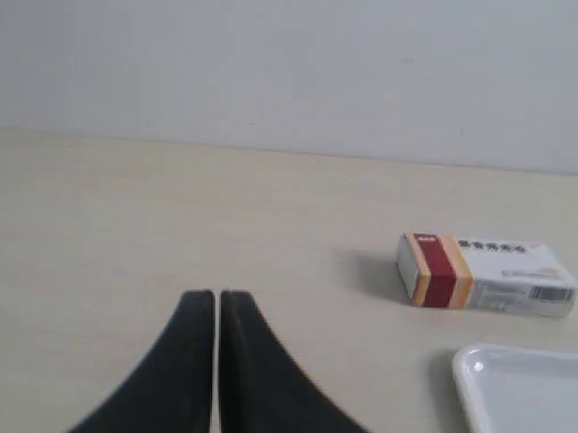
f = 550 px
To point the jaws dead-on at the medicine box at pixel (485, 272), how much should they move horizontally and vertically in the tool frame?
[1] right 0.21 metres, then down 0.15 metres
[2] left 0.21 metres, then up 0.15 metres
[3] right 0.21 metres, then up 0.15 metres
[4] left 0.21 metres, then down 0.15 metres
1

